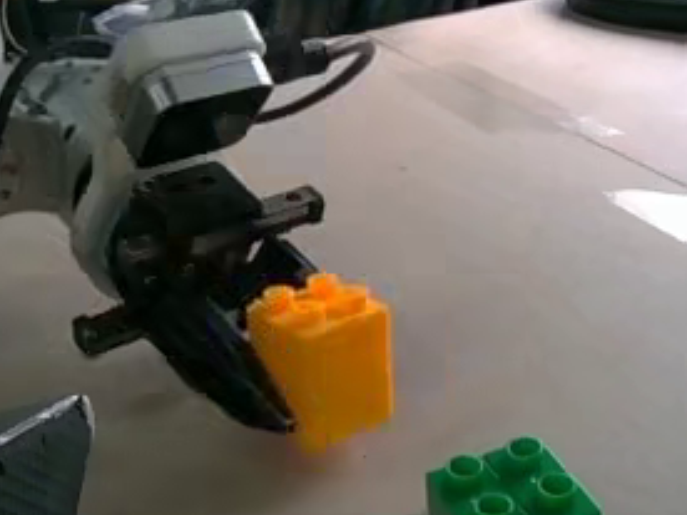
distance from camera to the spot at (573, 46):
70.2 centimeters
estimated depth of the spot at (108, 95):
32.9 centimeters
depth of the spot at (280, 501):
28.7 centimeters
z offset the spot at (382, 217) from the spot at (359, 446):
16.4 centimeters
the spot at (280, 501)–the spot at (382, 217) distance:
20.6 centimeters
Distance (the spot at (108, 95), the spot at (558, 162)):
25.3 centimeters
depth reading for the spot at (282, 371):
29.6 centimeters
the spot at (359, 446)–the spot at (573, 46) distance:
47.4 centimeters
